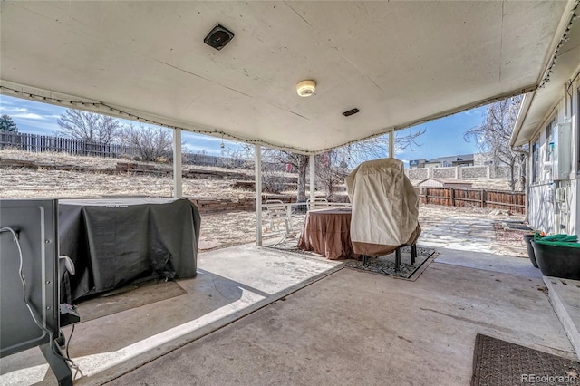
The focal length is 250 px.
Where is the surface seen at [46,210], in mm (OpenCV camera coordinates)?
(-1102, 80, 1120)

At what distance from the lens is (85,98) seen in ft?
9.85

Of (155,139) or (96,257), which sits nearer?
(96,257)

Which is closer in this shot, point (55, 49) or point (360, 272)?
point (55, 49)

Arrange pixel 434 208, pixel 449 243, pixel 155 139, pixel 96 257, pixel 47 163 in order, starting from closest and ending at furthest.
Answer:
pixel 96 257 → pixel 449 243 → pixel 47 163 → pixel 155 139 → pixel 434 208

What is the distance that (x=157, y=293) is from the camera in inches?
106

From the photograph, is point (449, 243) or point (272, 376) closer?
point (272, 376)

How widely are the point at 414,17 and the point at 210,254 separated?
13.6 feet

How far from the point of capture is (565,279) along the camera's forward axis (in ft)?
8.22

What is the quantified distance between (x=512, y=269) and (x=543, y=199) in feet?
11.1

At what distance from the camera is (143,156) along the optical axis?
9.21 metres

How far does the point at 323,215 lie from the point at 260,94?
209 centimetres

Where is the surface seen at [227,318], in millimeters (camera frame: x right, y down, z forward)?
(-540, 1077, 2121)

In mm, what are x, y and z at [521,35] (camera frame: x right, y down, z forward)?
(2171, -1474, 2318)

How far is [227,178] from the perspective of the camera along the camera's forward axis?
1132 cm

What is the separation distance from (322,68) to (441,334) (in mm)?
2739

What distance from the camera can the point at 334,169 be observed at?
11.1 metres

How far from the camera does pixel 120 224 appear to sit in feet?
8.98

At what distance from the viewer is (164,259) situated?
3.06 metres

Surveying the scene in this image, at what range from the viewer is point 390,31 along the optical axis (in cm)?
221

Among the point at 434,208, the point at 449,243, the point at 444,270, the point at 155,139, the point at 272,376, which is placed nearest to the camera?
the point at 272,376

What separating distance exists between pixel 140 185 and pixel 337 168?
771cm

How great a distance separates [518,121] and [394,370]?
239 inches
